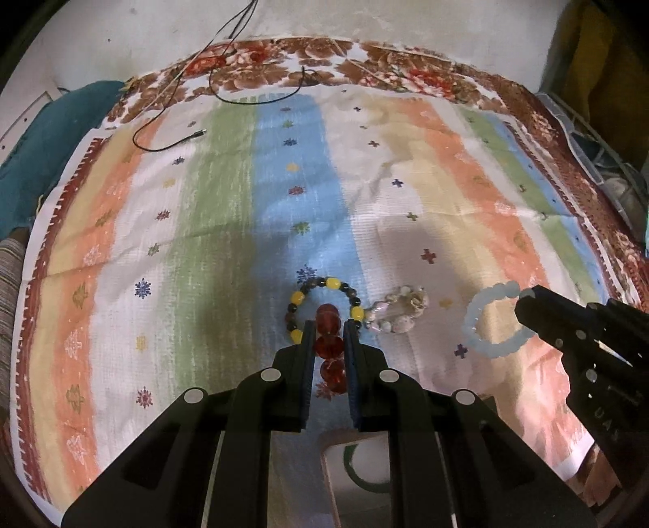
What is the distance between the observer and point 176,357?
0.635ft

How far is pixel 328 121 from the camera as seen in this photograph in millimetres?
393

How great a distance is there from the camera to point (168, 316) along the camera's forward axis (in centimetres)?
21.0

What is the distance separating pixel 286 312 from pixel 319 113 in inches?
14.81

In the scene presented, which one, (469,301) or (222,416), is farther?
(469,301)

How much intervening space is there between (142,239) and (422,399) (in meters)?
0.33

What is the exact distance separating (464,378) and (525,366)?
99mm

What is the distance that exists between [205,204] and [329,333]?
0.832ft

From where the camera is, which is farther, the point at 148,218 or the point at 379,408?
the point at 148,218

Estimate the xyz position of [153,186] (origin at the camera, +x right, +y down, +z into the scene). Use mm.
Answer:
(-266, -124, 295)

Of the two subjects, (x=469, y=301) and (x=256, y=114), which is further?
(x=256, y=114)

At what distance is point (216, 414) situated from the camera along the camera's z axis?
0.205 feet

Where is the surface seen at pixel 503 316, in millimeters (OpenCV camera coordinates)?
(211, 58, 245)

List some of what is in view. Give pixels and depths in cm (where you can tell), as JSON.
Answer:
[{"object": "pale-blue bead bracelet", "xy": [493, 321]}, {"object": "shell bracelet", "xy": [399, 308]}, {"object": "striped cloth", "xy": [227, 211], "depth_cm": 28.2}]

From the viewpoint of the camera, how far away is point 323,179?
0.32 metres

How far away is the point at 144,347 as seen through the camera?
7.52 inches

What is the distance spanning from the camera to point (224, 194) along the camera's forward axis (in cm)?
29.5

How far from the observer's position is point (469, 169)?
1.232ft
